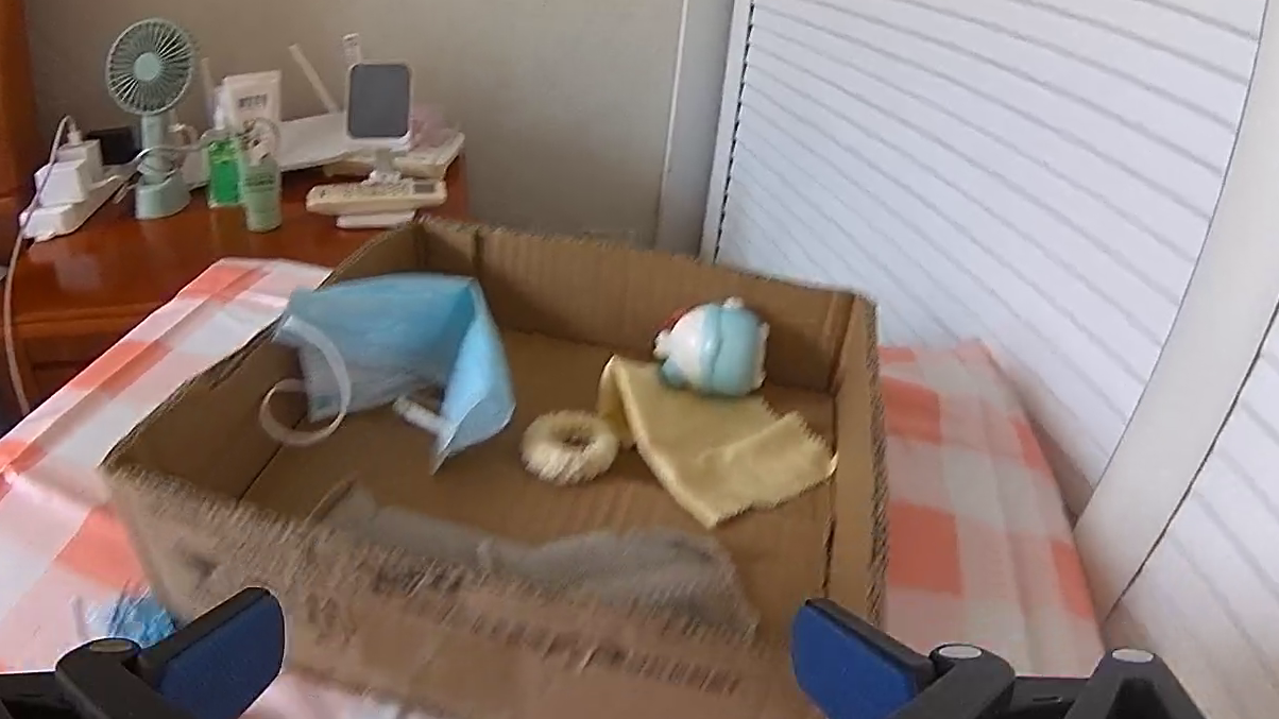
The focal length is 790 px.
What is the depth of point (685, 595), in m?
0.270
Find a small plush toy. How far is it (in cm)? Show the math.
Position in the image: (711, 346)
Endpoints: (654, 347), (765, 347)
Apparent size = 765 - 654 = 111 px
True size ≈ 5.6 cm
Depth = focal length · true size / apparent size = 790 · 5.6 / 111 = 39.9 cm
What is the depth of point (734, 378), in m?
0.378
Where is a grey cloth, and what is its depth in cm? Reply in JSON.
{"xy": [619, 555], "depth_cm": 28.2}
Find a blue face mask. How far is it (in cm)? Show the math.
Position in the image: (408, 346)
Endpoints: (306, 395), (502, 347)
Apparent size = √((502 - 306)² + (395 - 347)²) = 202 px
True size ≈ 8.9 cm
Depth = focal length · true size / apparent size = 790 · 8.9 / 202 = 34.8 cm
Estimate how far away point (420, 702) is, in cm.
25.4
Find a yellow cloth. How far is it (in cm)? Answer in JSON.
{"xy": [726, 458], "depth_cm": 35.0}
